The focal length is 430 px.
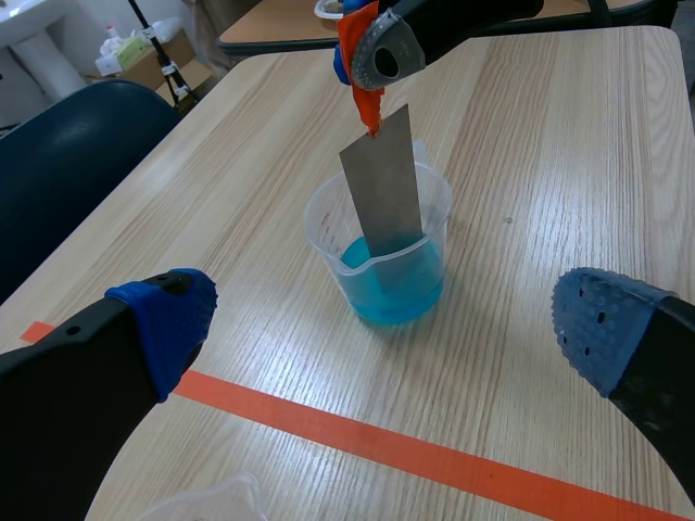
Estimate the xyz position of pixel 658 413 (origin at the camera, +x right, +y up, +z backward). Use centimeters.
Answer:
(5.7, -2.6, -7.7)

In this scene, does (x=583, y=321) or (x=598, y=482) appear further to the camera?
(x=598, y=482)

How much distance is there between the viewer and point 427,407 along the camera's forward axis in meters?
0.27

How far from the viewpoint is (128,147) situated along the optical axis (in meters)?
0.59

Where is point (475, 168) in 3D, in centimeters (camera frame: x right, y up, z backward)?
(11.6, 9.3, -39.6)

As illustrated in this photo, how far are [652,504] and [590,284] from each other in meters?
0.19

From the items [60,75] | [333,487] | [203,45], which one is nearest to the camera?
[333,487]

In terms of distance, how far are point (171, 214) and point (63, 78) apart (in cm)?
201.0

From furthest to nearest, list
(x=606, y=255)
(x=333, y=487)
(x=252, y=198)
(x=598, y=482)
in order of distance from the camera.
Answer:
(x=252, y=198) → (x=606, y=255) → (x=333, y=487) → (x=598, y=482)

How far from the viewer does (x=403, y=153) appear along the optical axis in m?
0.21

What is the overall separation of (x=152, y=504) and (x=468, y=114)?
442mm

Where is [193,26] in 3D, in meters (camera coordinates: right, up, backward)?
(-0.398, 0.617, -1.074)

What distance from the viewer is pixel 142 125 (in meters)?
0.59

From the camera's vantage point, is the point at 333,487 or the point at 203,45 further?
the point at 203,45

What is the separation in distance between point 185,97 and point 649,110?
1795 millimetres

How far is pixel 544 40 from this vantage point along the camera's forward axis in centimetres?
51.3

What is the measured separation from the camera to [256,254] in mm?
393

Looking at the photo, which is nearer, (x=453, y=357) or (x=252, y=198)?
(x=453, y=357)

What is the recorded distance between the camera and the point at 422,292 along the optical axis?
0.928 feet

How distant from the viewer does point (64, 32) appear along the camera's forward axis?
1.90 m

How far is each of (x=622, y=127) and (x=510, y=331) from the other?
9.61 inches

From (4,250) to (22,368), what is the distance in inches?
22.87

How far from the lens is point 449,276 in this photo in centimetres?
32.6
